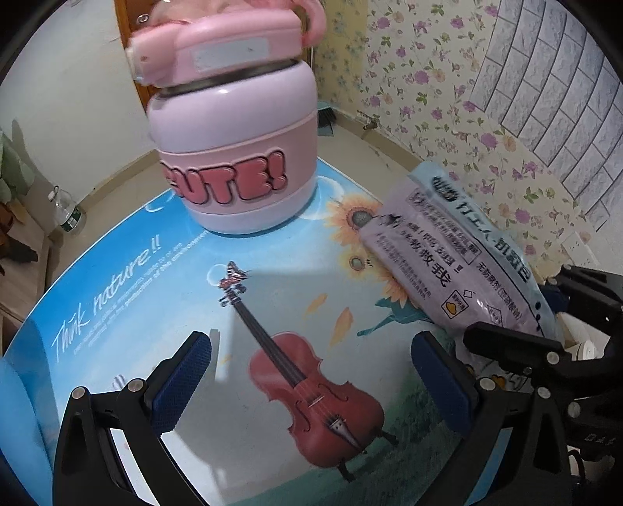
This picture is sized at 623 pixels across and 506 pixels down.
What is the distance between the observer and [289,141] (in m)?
0.11

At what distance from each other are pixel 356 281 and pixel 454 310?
0.06 m

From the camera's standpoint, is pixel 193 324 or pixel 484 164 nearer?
pixel 193 324

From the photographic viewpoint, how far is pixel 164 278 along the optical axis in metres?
0.14

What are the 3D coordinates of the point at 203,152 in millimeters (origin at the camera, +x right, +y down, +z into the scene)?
(-49, -50, 93)

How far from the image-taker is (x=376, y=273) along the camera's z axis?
140 millimetres

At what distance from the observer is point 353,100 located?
3.440ft

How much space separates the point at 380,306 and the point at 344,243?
1.84 inches

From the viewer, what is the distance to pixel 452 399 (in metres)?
0.06

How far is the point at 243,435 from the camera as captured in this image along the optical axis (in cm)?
9.3

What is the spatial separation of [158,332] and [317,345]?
0.320 feet

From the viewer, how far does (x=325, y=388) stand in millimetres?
107

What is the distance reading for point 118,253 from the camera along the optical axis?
0.15 metres

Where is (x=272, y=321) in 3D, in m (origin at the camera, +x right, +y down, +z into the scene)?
(-0.021, 0.031, 0.126)

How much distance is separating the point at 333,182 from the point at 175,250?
0.433 feet

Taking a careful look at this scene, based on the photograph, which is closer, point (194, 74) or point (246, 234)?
point (194, 74)

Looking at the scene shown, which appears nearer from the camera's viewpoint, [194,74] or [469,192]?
[194,74]
